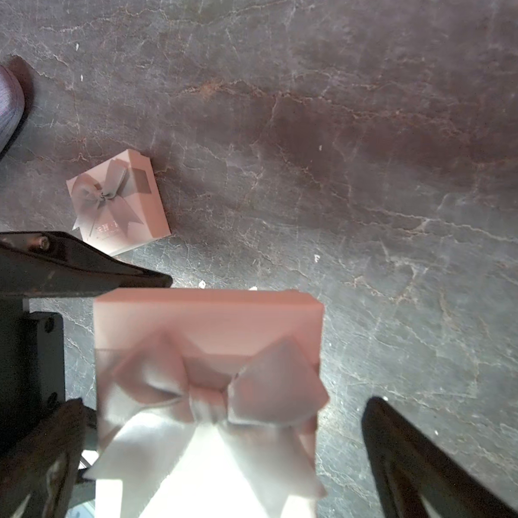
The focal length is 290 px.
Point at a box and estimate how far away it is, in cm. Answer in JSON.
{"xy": [116, 198], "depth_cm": 24.9}
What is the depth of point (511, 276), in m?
0.191
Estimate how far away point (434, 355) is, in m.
0.210
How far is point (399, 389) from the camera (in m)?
0.221
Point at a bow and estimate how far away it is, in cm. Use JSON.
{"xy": [274, 394], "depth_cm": 8.3}
